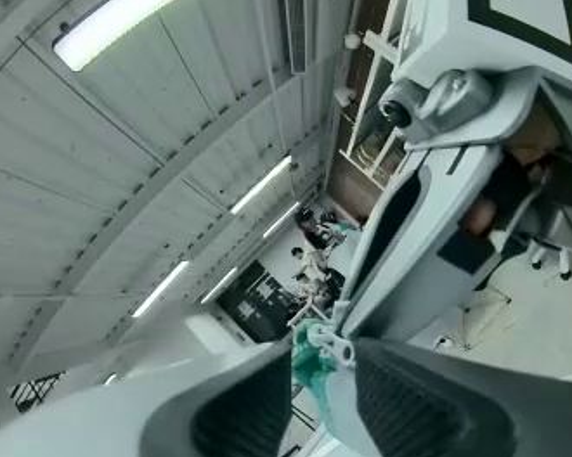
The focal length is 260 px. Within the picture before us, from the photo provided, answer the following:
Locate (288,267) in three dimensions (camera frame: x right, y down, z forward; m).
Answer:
(0.042, 0.716, 4.778)

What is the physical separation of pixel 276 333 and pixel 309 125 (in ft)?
12.316

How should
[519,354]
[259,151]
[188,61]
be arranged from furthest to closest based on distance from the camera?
[259,151], [188,61], [519,354]

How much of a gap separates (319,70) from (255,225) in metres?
2.785

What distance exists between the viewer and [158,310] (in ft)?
15.071

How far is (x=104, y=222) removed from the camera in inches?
97.44

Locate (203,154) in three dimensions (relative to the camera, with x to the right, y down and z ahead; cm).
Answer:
(-86.2, -75.5, 263.6)

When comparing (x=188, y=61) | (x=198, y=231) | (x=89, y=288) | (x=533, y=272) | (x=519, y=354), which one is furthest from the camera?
(x=198, y=231)

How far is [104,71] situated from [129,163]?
3.042 ft

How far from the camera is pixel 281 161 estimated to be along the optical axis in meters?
3.742

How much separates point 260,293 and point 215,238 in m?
1.274

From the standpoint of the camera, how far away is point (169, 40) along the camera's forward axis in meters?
1.569

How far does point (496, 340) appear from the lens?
119.8 centimetres

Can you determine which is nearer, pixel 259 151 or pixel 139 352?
pixel 259 151

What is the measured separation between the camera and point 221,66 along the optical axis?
2.108m

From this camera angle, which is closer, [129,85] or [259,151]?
[129,85]

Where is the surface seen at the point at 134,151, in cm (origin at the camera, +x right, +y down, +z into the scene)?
(-135.8, -66.7, 215.2)

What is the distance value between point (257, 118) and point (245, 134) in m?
0.251

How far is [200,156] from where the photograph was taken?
8.535 ft

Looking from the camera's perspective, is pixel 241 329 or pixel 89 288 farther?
pixel 241 329

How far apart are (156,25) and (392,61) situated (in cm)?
169.3

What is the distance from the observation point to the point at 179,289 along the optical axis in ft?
14.985

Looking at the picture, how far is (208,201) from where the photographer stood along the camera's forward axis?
386.0 cm
